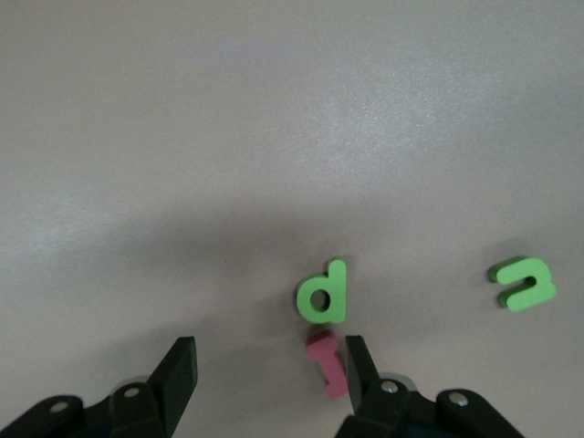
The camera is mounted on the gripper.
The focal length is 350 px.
### What distance is there between the surface at (188, 140) and the surface at (94, 81)?
about 56 millimeters

### Between the surface at (144, 222) and the surface at (317, 128), how far is it?
about 100 millimeters

### What depth would a depth sensor at the camera report for the surface at (439, 82)?
about 168 millimeters

### If I'm looking through this camera, how far away is the surface at (144, 222)?
about 181 millimeters

